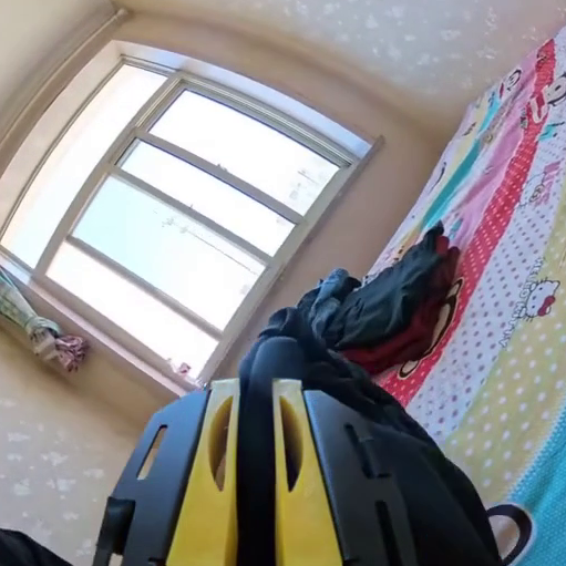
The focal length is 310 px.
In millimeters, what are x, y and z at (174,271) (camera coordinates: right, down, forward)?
(-550, -76, 1558)

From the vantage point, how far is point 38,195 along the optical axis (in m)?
1.642

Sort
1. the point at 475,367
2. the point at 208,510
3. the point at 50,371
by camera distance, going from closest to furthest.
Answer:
1. the point at 208,510
2. the point at 475,367
3. the point at 50,371

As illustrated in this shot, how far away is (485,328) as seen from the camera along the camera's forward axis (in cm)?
31.9

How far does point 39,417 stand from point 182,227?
1132 mm

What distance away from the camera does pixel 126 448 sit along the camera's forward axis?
1.089 m

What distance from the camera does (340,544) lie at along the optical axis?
0.050 metres

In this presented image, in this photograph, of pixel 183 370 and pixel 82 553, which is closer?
pixel 82 553

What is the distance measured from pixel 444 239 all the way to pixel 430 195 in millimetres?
472

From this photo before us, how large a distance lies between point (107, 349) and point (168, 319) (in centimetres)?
34.4

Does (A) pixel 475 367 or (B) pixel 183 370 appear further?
(B) pixel 183 370

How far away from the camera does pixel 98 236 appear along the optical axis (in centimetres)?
157.9

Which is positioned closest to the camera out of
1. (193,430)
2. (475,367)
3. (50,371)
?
(193,430)

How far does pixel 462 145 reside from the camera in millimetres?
928

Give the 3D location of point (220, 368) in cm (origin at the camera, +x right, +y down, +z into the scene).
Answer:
(-29.2, 39.2, 139.6)

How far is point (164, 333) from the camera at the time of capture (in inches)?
59.04

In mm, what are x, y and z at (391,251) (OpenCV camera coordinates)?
(320, -104, 919)

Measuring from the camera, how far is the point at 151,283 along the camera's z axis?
1.542 m

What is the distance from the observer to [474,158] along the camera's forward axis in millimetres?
759

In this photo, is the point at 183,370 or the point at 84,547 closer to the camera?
the point at 84,547

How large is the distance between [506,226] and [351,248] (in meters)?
0.999

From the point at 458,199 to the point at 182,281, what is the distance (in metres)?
1.278

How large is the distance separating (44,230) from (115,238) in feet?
1.813
